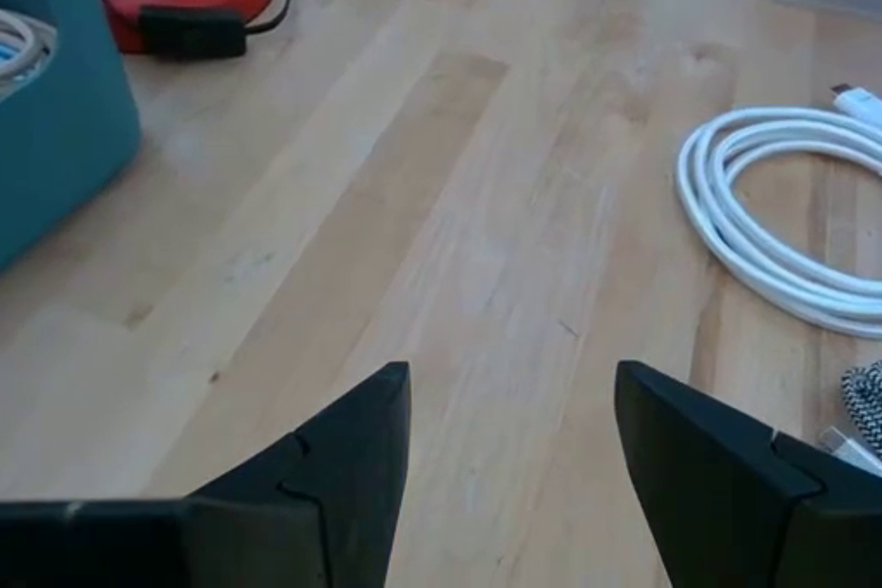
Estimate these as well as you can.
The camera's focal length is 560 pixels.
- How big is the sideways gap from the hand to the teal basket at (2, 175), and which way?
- Left: 20.4 centimetres.
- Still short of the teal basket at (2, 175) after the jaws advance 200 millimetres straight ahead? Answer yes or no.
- No.
